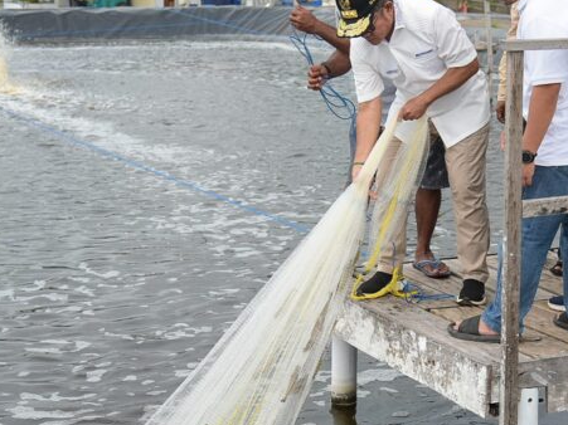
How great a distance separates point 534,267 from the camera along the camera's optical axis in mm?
5129

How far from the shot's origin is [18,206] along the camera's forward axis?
13.0 meters

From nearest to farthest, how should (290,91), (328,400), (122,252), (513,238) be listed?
1. (513,238)
2. (328,400)
3. (122,252)
4. (290,91)

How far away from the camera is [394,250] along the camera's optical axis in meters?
6.12

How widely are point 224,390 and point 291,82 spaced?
71.1 feet

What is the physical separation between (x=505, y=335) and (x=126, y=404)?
2908 mm

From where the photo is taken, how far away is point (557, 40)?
4.58 metres

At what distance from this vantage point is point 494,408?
5031 millimetres

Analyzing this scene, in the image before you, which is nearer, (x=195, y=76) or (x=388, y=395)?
(x=388, y=395)

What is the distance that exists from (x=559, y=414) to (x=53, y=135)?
1275cm

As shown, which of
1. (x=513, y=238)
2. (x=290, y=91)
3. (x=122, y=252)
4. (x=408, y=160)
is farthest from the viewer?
(x=290, y=91)

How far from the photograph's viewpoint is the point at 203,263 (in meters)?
10.5

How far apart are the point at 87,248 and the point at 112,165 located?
187 inches

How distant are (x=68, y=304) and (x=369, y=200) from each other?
393cm

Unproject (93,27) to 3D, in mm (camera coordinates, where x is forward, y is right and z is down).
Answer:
(40261, -5767, -5638)

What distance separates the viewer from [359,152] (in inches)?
234

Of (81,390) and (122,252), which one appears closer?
(81,390)

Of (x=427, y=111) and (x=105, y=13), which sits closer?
(x=427, y=111)

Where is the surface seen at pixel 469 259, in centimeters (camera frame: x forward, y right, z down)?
(596, 84, 21)

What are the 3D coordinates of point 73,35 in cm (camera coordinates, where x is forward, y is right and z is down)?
(3975, -629, -530)

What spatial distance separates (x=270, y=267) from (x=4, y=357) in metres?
2.83

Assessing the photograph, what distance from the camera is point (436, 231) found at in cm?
1162

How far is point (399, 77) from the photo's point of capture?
589 cm
